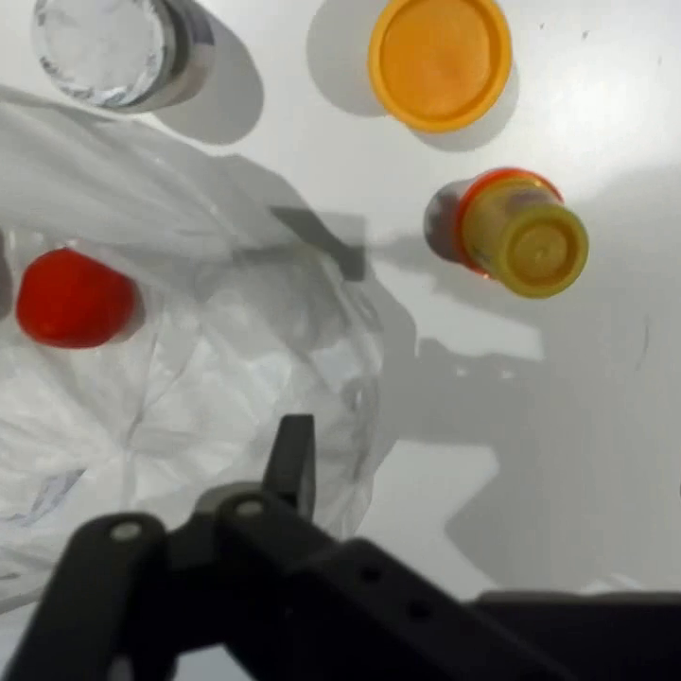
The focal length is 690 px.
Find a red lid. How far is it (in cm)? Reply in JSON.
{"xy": [77, 296], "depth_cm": 28.3}
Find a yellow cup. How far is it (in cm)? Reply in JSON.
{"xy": [517, 233], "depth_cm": 26.7}
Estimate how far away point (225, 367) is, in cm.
33.3
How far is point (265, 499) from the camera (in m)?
0.12
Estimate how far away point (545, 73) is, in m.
0.30
